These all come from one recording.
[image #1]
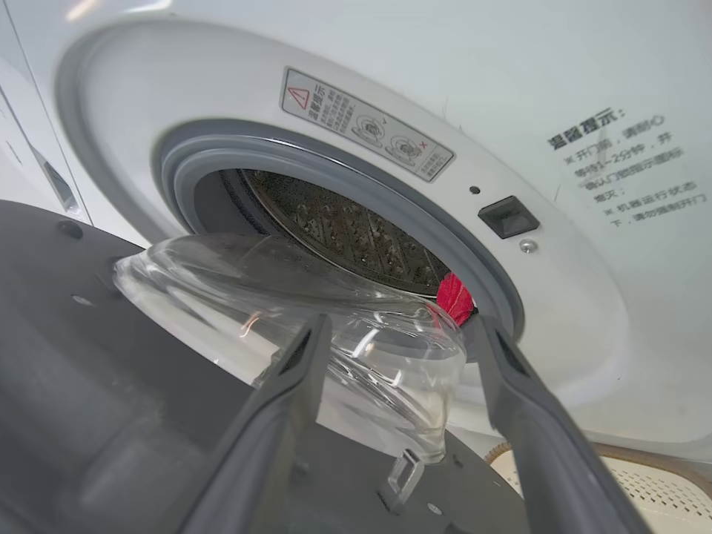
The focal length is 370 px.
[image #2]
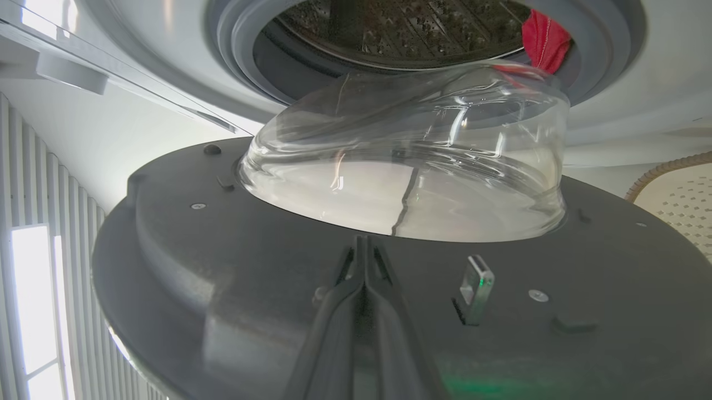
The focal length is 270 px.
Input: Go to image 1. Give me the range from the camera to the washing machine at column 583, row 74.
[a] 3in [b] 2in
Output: a
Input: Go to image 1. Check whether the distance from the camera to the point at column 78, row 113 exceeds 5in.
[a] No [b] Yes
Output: b
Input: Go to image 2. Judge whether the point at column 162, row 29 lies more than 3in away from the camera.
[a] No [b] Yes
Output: b
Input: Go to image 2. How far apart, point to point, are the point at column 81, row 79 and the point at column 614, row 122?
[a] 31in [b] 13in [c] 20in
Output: c
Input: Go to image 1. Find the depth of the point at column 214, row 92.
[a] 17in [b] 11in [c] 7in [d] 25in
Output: c
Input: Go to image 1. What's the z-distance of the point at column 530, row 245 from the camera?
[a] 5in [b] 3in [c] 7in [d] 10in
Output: c
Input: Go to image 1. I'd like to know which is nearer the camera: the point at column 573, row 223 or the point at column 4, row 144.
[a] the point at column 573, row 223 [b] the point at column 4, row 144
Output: a
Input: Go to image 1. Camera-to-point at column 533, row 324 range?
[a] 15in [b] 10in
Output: b
